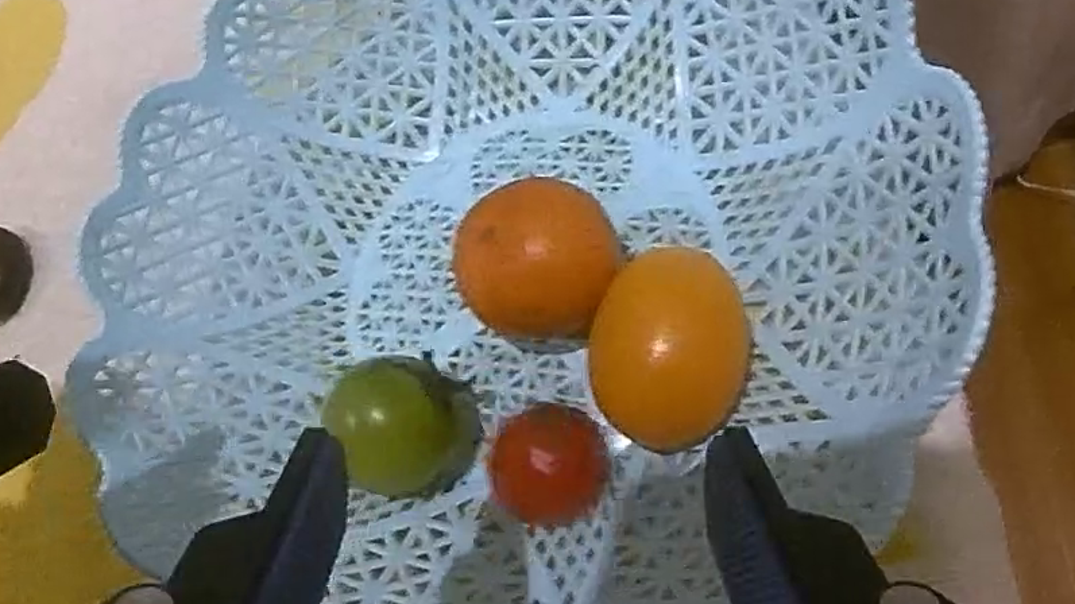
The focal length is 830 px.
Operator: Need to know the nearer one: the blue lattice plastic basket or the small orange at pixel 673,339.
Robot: From the camera's viewpoint, the closer of the blue lattice plastic basket and the small orange at pixel 673,339 is the small orange.
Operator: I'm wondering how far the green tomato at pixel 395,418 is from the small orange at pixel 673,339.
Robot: The small orange at pixel 673,339 and the green tomato at pixel 395,418 are 0.063 m apart.
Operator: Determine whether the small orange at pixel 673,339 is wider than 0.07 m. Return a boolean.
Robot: false
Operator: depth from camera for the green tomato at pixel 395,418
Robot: The camera sees the green tomato at pixel 395,418 at a depth of 0.179 m.
